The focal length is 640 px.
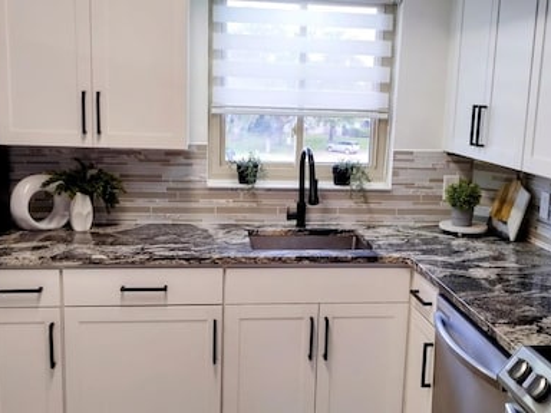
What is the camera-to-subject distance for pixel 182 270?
2.34m

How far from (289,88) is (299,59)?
138mm

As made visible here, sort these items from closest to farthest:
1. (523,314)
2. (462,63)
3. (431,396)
(523,314) → (431,396) → (462,63)

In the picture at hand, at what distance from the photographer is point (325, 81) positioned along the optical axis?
291cm

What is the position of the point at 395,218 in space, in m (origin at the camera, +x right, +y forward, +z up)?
(0.57, 3.05, -0.06)

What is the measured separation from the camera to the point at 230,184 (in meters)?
2.96

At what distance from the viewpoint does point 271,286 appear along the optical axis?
94.0 inches

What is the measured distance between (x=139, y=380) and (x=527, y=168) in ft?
5.22

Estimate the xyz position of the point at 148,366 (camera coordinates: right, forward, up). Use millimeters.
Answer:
(-467, 2394, -591)

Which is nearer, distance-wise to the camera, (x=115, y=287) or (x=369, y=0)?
(x=115, y=287)

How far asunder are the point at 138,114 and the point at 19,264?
71 centimetres

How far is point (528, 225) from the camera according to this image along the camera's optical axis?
2700 mm

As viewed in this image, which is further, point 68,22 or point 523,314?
point 68,22

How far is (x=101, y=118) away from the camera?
2497mm

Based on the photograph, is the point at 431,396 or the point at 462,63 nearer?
the point at 431,396

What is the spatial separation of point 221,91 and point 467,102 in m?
1.07

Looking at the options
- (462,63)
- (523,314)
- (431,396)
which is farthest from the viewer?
(462,63)

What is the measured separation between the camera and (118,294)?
2.33m

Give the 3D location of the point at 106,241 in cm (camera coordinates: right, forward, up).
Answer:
(-65, 253, -14)

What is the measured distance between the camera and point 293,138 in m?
3.04

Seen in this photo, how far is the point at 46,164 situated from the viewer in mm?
2809

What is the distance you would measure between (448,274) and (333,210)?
0.91m

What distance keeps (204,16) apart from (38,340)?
1483 mm
